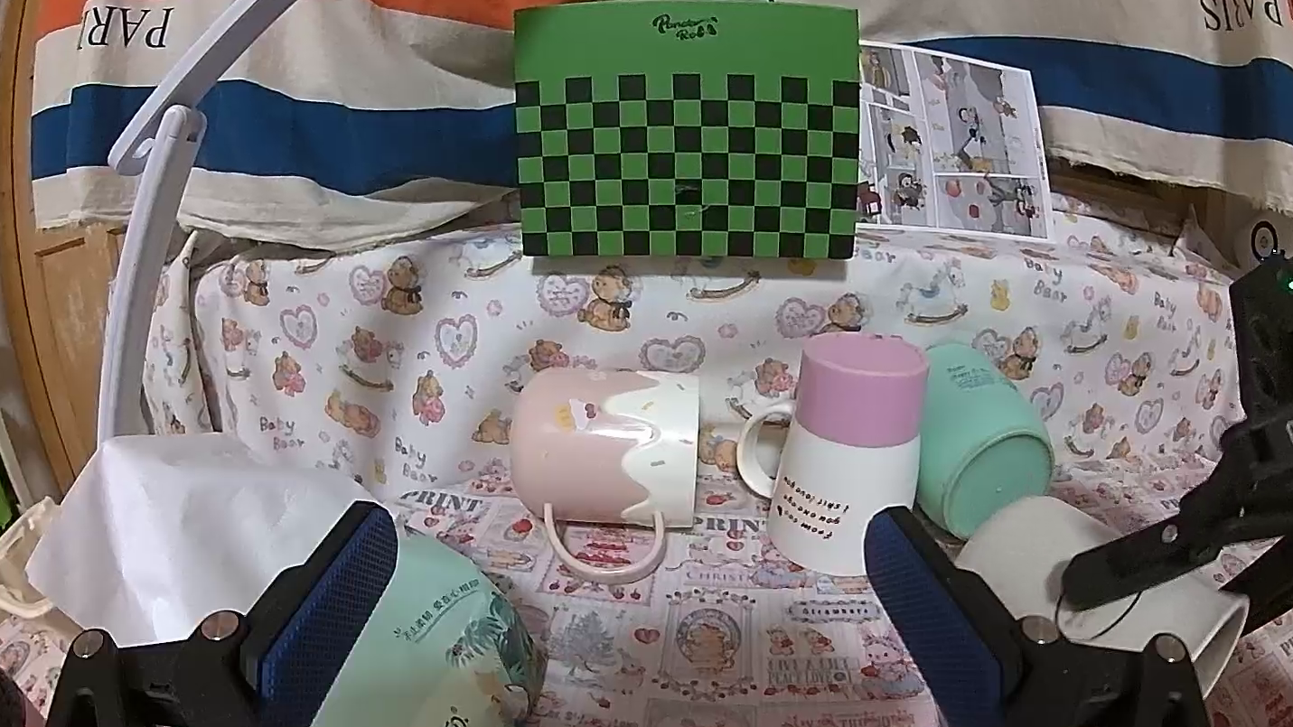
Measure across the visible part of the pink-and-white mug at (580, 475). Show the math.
Physical size: about 8.9 cm
Edge pixels: (512, 472), (695, 480)
Size in the image = sqrt((695 - 512)^2 + (480 - 472)^2) = 183 px
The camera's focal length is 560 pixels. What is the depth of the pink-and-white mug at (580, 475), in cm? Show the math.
Distance from the camera = focal length * physical size / size in the image = 560 * 8.9 / 183 = 27.2 cm
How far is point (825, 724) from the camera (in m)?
0.163
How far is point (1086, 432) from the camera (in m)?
0.306
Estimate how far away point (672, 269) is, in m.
0.295
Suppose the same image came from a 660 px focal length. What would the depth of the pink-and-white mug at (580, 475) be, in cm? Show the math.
Distance from the camera = focal length * physical size / size in the image = 660 * 8.9 / 183 = 32.1 cm
